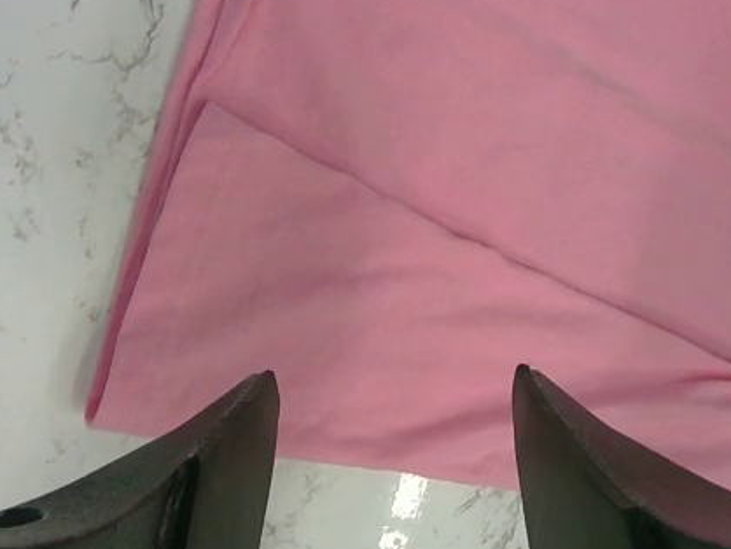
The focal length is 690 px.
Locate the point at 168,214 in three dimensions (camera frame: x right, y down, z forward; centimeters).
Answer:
(-7.5, -2.3, 26.8)

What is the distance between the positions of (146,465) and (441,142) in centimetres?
25.2

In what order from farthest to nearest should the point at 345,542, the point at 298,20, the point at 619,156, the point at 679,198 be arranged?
the point at 679,198 > the point at 619,156 > the point at 345,542 > the point at 298,20

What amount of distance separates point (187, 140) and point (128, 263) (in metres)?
0.052

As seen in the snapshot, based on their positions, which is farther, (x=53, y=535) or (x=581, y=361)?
(x=581, y=361)

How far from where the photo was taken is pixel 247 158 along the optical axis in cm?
27.8

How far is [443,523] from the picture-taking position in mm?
360

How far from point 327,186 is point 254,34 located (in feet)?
0.220

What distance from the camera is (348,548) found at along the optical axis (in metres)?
0.336

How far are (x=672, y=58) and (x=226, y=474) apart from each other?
0.365 metres

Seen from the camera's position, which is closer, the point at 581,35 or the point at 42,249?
the point at 42,249

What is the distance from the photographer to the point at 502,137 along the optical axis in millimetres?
335

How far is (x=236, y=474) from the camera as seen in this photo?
110 mm

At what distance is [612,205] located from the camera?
1.224 ft

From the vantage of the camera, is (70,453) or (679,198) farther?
(679,198)

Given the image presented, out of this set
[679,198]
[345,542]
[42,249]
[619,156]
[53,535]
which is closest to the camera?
[53,535]

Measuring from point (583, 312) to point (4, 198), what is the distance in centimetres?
28.5

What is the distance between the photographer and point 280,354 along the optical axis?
0.991 feet

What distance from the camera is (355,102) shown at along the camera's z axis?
29.8cm

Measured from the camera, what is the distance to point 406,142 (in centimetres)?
31.2

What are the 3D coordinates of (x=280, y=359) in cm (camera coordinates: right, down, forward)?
(-3.7, 3.7, 30.2)

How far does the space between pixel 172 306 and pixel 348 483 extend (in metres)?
0.124

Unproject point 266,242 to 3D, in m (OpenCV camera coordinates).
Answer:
(-0.041, -0.013, 0.289)
